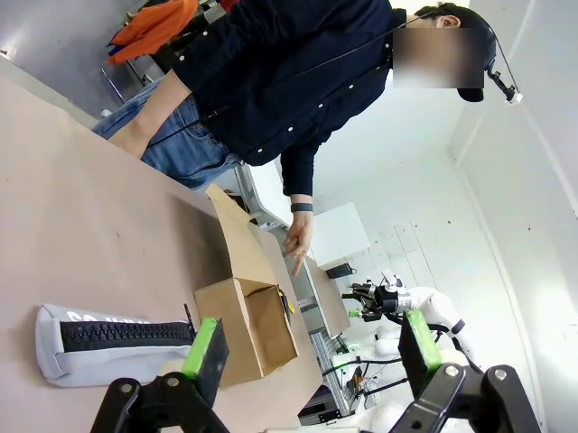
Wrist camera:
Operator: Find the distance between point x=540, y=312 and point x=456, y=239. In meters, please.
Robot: 1.20 m
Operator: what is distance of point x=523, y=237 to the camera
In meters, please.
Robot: 2.43 m
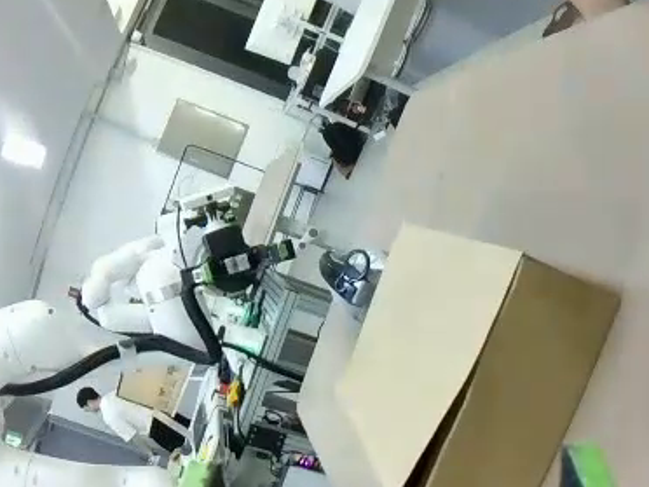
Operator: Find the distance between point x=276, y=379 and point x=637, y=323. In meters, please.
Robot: 2.01 m
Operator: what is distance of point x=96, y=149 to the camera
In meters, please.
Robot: 5.75 m
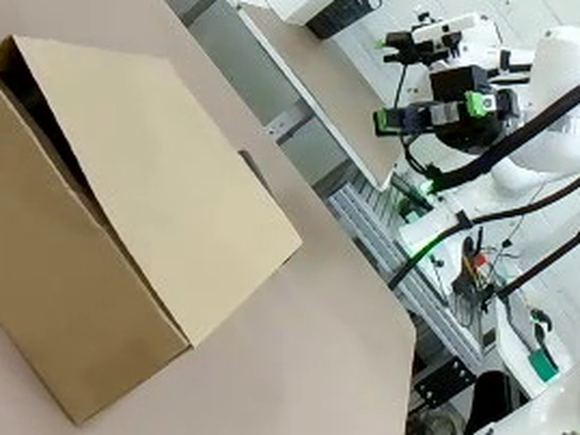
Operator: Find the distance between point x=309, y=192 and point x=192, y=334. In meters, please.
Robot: 0.65 m
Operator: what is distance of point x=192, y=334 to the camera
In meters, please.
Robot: 0.37 m
